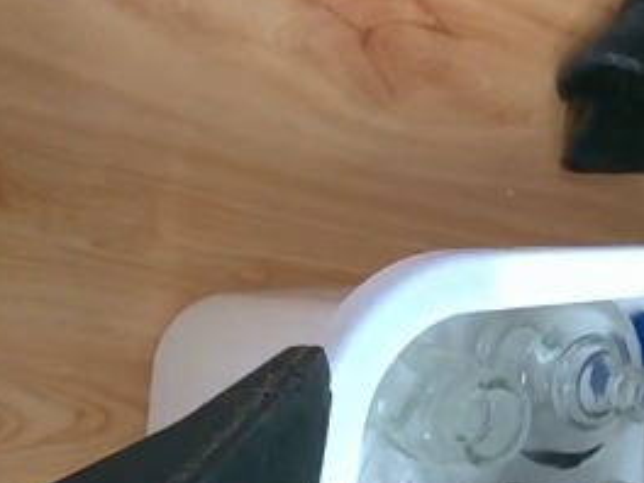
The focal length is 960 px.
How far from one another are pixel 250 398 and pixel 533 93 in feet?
1.18

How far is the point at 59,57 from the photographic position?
0.36 m

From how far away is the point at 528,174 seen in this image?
17.82 inches

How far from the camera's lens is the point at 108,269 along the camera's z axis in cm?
36.6

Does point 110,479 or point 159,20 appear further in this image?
point 159,20

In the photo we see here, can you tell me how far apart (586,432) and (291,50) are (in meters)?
0.20

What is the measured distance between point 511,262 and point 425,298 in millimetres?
26

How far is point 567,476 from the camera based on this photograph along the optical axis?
0.46 metres

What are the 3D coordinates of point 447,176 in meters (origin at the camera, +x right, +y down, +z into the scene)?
(0.057, -0.029, 0.431)

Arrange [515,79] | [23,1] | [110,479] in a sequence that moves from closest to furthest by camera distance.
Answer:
[110,479] → [23,1] → [515,79]

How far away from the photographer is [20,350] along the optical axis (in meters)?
0.35

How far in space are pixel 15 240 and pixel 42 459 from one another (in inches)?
3.06

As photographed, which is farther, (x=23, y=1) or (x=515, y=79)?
(x=515, y=79)

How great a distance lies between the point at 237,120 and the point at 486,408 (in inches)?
5.83

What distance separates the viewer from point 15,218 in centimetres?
35.1

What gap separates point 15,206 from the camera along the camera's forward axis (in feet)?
1.15

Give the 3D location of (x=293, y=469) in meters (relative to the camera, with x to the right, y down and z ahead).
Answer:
(-0.003, 0.030, 0.129)

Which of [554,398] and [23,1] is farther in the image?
[554,398]

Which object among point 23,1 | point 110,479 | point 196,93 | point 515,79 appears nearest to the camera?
point 110,479

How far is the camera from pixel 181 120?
14.81 inches

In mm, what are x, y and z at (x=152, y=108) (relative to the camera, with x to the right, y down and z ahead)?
(-61, -49, 371)

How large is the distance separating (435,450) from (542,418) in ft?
0.22

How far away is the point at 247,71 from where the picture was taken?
1.270 feet
